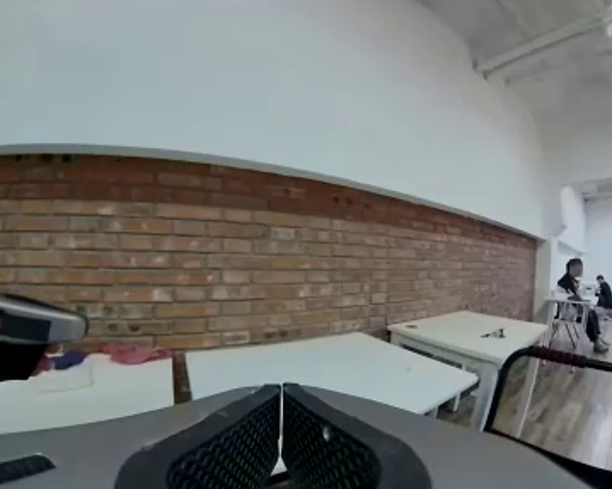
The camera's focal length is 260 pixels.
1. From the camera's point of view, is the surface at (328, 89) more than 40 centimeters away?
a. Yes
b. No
a
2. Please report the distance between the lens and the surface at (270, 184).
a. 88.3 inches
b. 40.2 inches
b
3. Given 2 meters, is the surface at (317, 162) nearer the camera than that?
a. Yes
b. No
a
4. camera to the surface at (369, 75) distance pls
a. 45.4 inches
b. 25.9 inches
a
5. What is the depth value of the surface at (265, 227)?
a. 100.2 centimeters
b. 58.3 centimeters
a
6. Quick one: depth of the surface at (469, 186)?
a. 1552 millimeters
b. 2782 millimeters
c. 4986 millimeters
a
